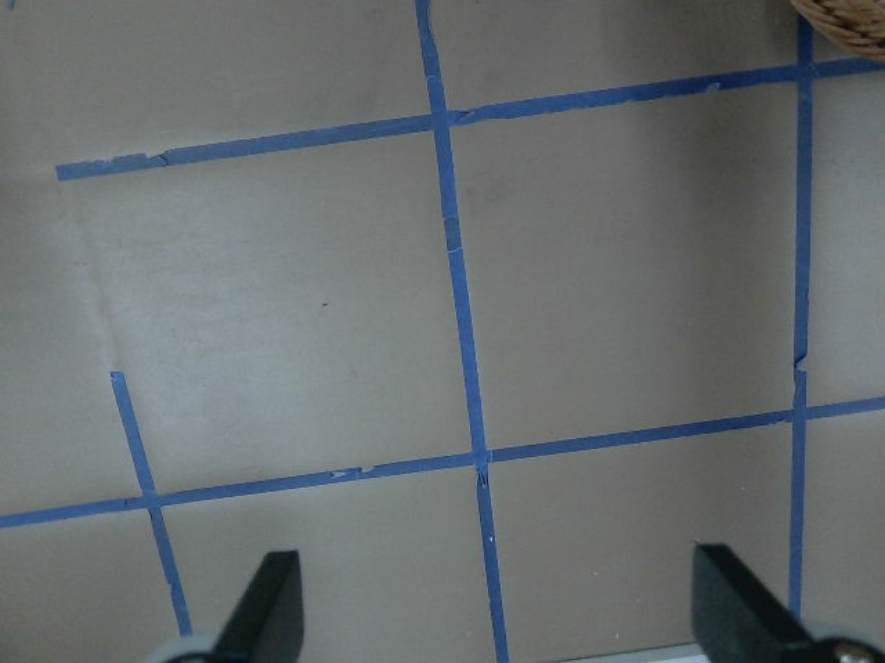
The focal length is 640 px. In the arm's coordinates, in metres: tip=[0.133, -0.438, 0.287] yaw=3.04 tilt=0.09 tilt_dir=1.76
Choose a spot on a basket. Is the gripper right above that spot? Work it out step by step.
Basket: at (852, 24)
Where the gripper would land: (452, 333)
Gap right in the image ~ 0.213 m
Gap up in the image ~ 0.177 m
Image right, in the arm's axes = (cos(yaw), sin(yaw)) = (cos(3.04), sin(3.04)) = (-0.995, 0.101)
Image up, in the arm's axes = (-sin(yaw), cos(yaw)) = (-0.101, -0.995)
Move = gap right * image right + gap up * image up = 0.213 * (-0.995, 0.101) + 0.177 * (-0.101, -0.995) = (-0.230, -0.155) m
New position = tip + move = (0.133, -0.438) + (-0.230, -0.155) = (-0.097, -0.593) m
Length of the move = sqrt((-0.230)**2 + (-0.155)**2) = 0.277 m
Lined up (within 0.02 m)? 0.277 >= 0.02, so no
